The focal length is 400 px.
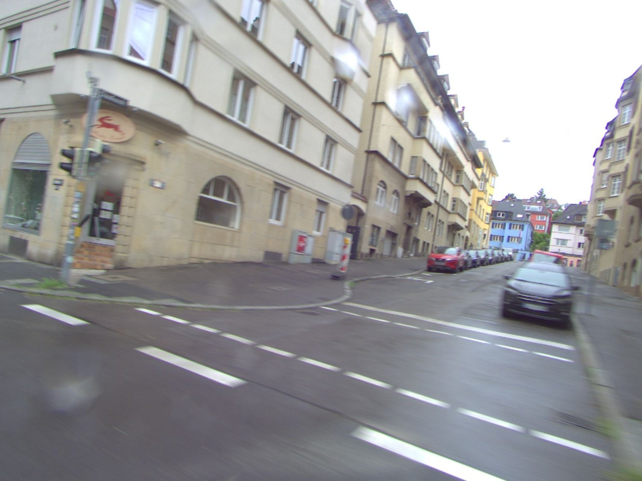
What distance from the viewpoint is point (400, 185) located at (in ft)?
101

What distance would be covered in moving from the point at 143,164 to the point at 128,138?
762 mm

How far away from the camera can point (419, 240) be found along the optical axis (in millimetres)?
37286

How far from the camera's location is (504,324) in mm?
10593

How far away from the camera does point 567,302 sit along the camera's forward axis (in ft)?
35.2

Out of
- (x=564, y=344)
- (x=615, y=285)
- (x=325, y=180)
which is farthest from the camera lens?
(x=615, y=285)

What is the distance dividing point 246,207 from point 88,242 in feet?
18.7

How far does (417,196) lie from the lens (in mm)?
33555

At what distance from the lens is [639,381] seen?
6258 mm

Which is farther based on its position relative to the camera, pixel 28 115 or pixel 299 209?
pixel 299 209

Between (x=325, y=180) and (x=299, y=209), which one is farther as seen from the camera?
(x=325, y=180)

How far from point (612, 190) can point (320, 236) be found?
101 feet

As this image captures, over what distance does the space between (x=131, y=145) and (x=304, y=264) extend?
9.90 m

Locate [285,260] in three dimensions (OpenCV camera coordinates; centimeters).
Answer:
(-164, 90, 1816)

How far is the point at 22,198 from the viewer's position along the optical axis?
12646mm

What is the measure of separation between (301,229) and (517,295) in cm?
1034

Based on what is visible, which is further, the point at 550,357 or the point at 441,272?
the point at 441,272

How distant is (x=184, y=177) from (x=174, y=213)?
117 centimetres

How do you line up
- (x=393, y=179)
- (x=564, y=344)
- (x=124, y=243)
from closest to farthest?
(x=564, y=344) < (x=124, y=243) < (x=393, y=179)

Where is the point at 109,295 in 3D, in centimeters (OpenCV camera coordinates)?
(-425, 106, 781)

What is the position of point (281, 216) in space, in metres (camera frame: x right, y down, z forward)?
(-1.84, -1.05, 18.20)

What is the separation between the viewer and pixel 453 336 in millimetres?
8279

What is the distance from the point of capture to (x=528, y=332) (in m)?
9.86
